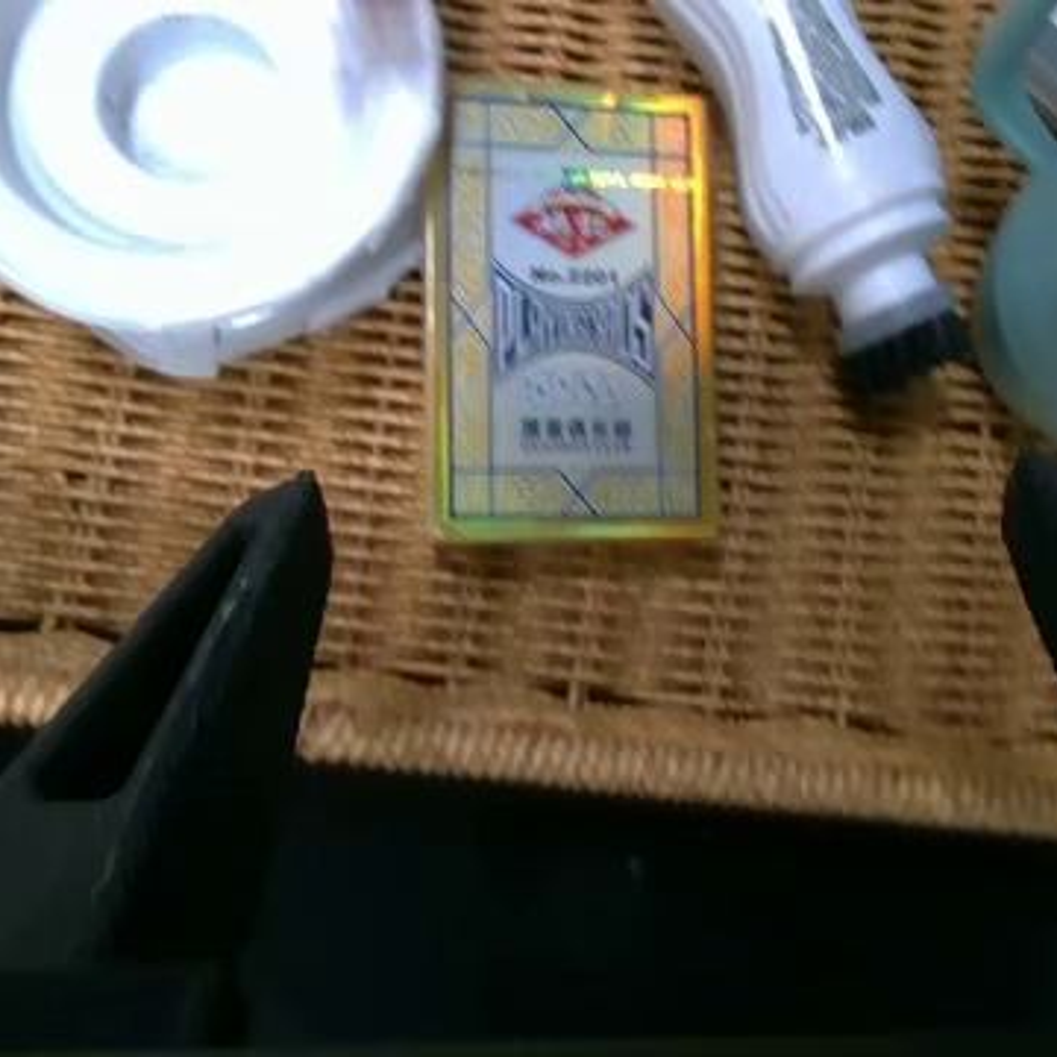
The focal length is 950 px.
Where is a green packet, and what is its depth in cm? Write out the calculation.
Position in the image: (565, 204)
Edges: (566, 90), (574, 539)
Apparent span = √((574 - 566)² + (539 - 90)²) = 449 px
True span ≈ 9.8 cm
Distance from the camera = focal length × true span / apparent span = 950 × 9.8 / 449 = 20.7 cm
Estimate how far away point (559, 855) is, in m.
0.22
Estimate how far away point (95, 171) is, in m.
0.19
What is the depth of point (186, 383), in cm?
21.3
